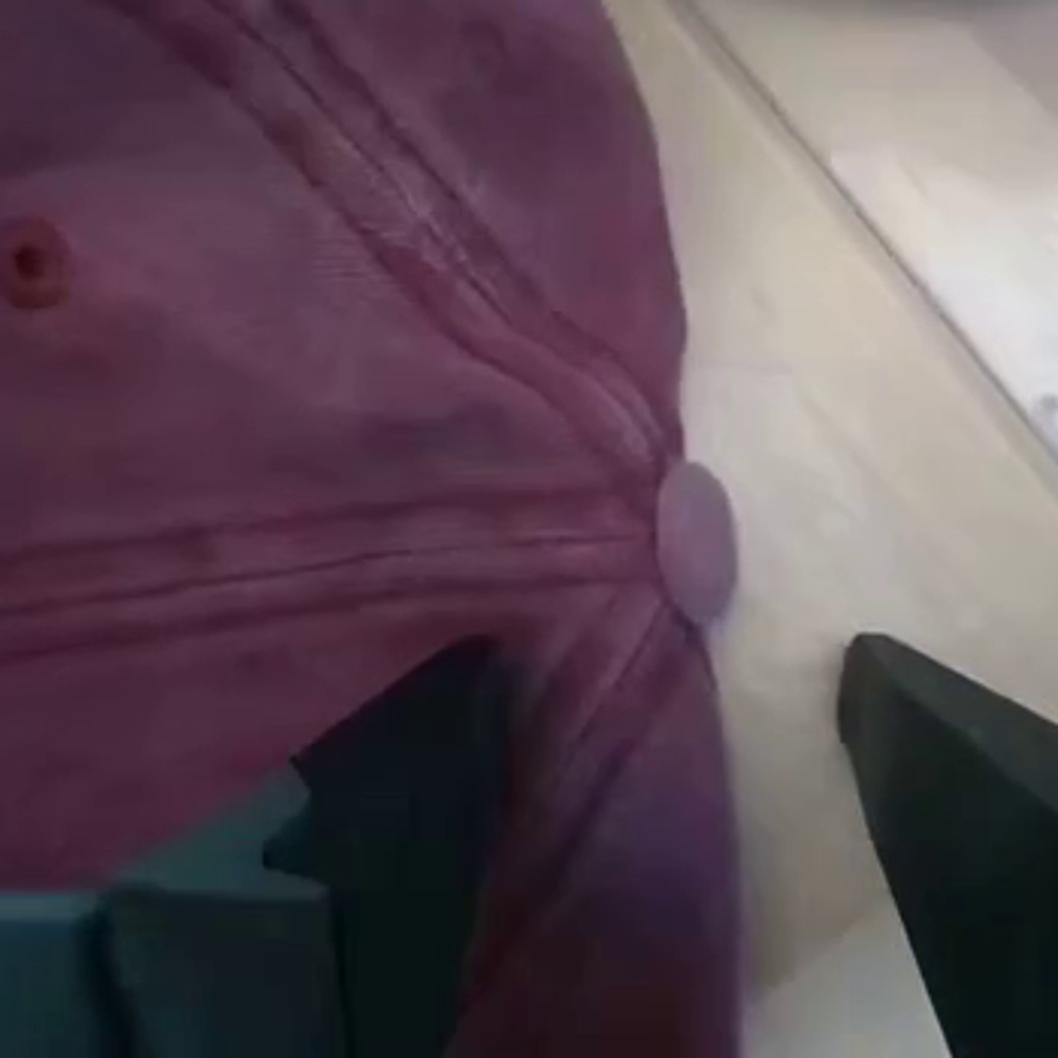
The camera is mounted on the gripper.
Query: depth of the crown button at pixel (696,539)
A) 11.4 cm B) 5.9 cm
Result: A
